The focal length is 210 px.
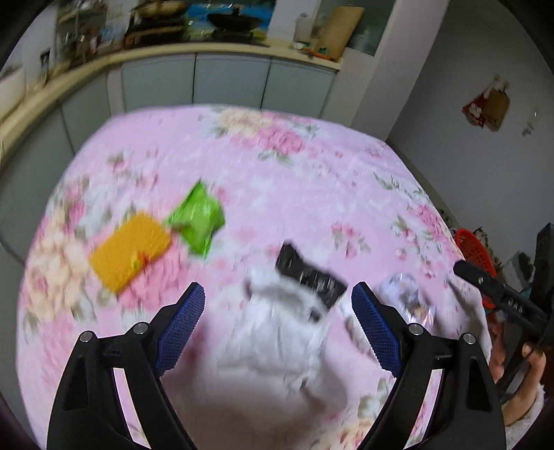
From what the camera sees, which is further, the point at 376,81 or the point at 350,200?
the point at 376,81

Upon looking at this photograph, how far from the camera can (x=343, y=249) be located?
0.229 metres

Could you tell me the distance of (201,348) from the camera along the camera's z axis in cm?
14.0

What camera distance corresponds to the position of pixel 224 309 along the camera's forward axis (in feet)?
0.538

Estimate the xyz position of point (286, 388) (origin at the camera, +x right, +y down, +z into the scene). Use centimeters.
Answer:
(0.8, 12.4, 13.4)

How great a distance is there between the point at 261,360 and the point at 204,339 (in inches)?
2.00

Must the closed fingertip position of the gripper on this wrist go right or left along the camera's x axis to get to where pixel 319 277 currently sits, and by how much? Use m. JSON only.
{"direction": "right", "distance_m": 0.033}

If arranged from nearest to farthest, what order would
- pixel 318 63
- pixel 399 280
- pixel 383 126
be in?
pixel 399 280 → pixel 318 63 → pixel 383 126

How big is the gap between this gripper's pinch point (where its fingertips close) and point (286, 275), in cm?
4.2

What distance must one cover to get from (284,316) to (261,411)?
3.29 inches

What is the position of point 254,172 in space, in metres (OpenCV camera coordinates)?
(-0.028, -0.075, 0.269)

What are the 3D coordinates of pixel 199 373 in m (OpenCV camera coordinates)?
(-0.058, 0.108, 0.128)

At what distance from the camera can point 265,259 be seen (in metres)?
0.201

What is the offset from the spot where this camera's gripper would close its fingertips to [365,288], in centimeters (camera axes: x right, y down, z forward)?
(4.7, -0.4, -2.9)

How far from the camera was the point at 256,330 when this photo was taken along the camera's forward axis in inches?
5.36

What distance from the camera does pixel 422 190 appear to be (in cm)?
36.4

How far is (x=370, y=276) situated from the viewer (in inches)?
8.45

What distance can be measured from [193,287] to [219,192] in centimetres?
15.3

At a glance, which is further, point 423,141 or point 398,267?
point 423,141

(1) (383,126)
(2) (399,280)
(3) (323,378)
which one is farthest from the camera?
(1) (383,126)

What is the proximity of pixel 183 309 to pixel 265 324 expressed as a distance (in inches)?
2.71

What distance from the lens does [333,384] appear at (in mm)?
140

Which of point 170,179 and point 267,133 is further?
point 267,133

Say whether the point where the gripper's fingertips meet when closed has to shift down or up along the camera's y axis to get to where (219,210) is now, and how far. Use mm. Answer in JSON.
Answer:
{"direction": "up", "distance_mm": 53}

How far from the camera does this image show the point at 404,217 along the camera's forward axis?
291mm

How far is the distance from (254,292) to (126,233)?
125mm

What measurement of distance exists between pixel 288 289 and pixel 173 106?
1.087m
